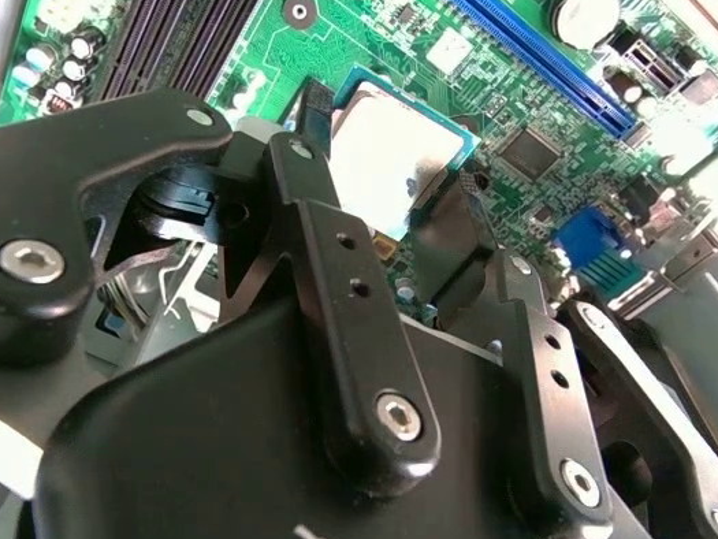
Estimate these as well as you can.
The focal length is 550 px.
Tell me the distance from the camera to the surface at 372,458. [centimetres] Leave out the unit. 6.4
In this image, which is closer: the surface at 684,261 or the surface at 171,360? surface at 171,360
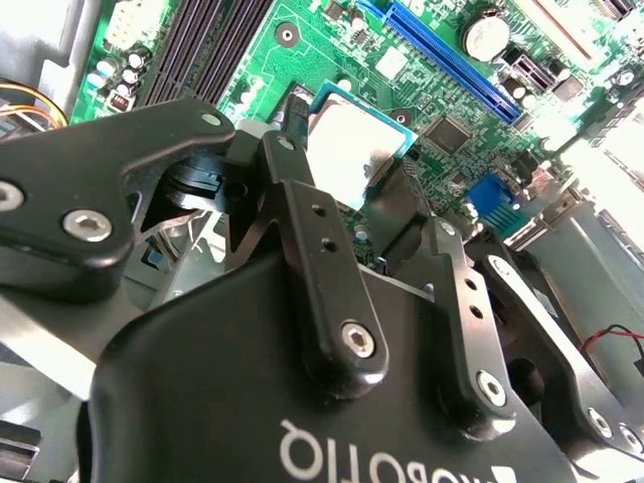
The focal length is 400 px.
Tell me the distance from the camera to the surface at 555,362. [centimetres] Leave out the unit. 10.6
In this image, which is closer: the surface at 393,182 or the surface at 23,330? surface at 23,330
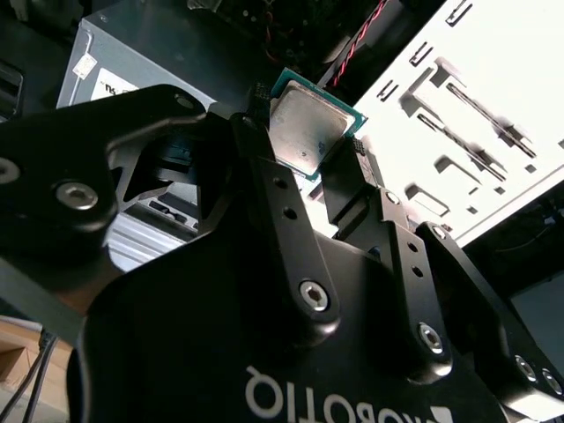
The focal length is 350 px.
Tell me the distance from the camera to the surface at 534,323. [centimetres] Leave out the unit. 125.1
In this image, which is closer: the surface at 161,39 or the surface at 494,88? surface at 161,39
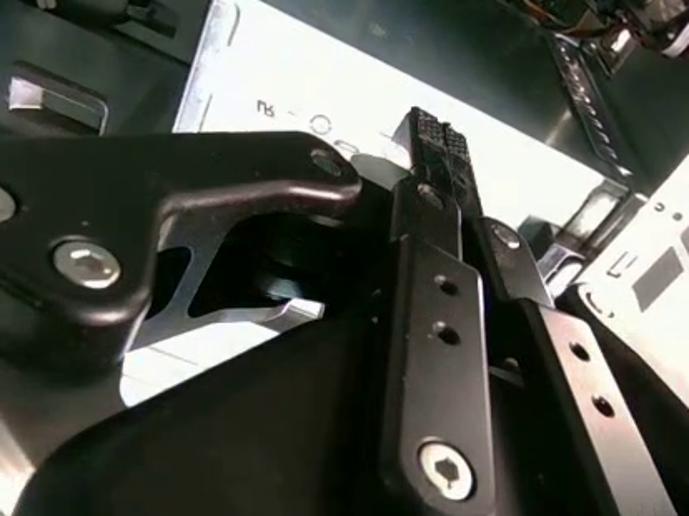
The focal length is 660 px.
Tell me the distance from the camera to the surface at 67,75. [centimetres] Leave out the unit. 31.5
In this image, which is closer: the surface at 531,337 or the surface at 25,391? surface at 25,391
